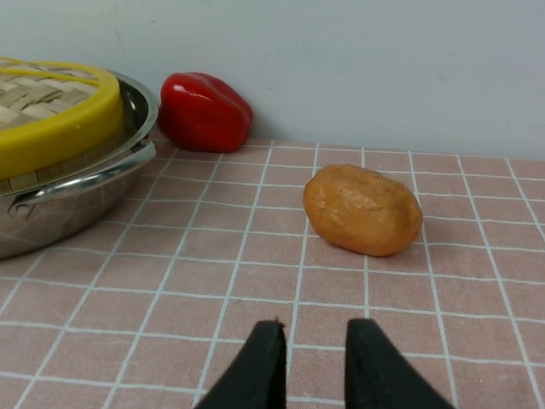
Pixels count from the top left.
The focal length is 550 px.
Check whether the distance from the camera to the point at (232, 197) is below 30 cm. Return a boolean. false
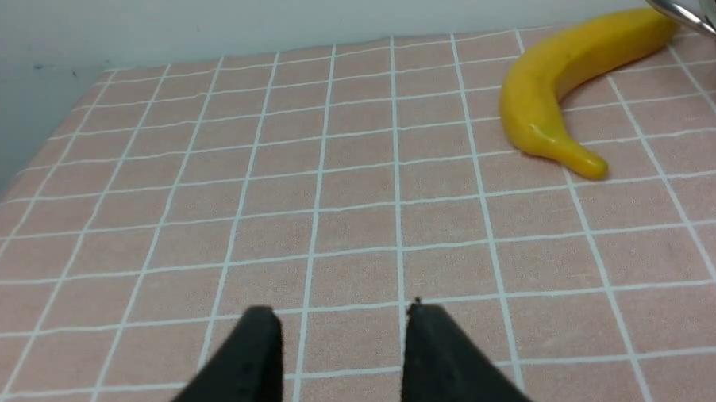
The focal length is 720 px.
Check whether the distance from the camera to the point at (321, 201) is below 26 cm. Return a boolean. false
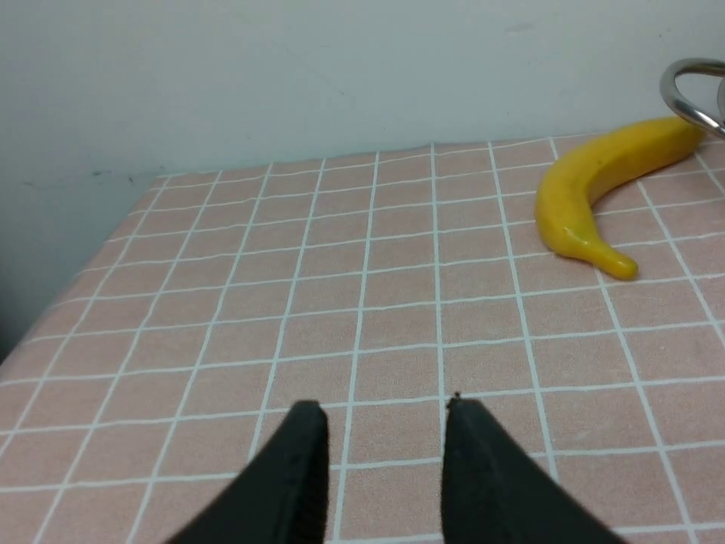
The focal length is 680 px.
Check whether the distance from the camera to the banana at (602, 182) is below 19 cm. Return a boolean. false
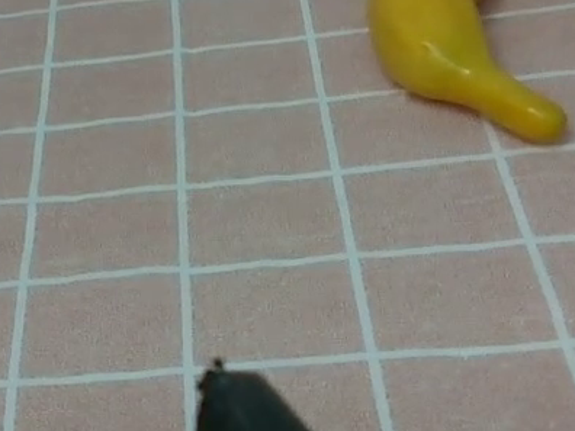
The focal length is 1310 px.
Check whether the distance from the camera to the point at (414, 183) is below 62 cm. Return a boolean. true
